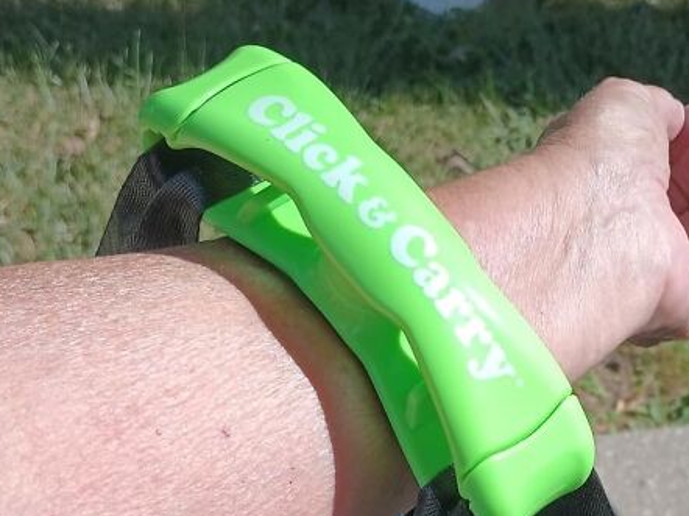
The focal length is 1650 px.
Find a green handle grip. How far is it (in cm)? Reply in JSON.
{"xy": [388, 286], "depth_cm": 55.6}
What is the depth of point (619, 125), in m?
0.785
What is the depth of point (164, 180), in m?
0.625
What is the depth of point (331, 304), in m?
0.585
